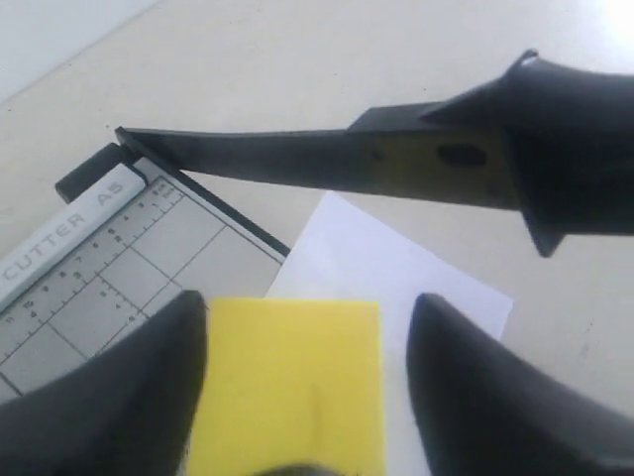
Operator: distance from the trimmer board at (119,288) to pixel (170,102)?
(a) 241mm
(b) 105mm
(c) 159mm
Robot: (c)
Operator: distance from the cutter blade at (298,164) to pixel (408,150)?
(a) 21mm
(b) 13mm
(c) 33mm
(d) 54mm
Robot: (d)
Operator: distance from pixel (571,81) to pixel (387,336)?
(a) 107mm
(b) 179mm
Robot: (b)
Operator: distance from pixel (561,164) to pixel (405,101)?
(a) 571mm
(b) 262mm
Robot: (b)
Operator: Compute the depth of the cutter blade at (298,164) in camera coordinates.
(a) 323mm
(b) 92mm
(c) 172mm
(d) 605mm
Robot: (c)
